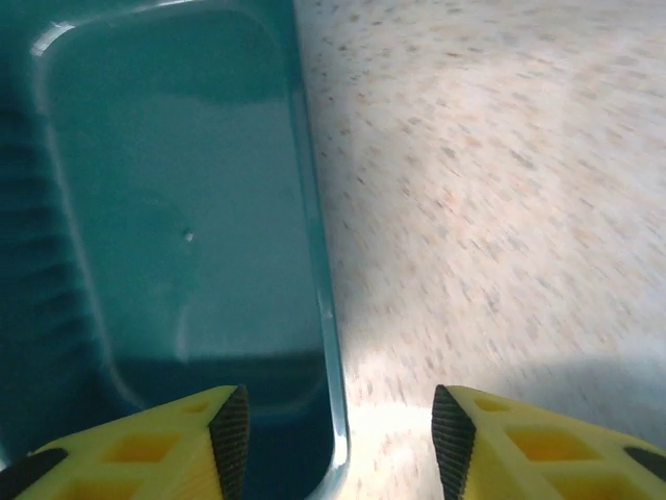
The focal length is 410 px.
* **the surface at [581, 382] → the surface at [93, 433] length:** 21.5 cm
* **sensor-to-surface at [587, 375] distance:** 20.1 cm
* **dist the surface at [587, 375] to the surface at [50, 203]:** 29.1 cm
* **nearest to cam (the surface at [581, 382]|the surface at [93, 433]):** the surface at [93, 433]
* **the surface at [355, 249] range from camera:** 20.0 cm
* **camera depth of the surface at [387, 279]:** 20.1 cm
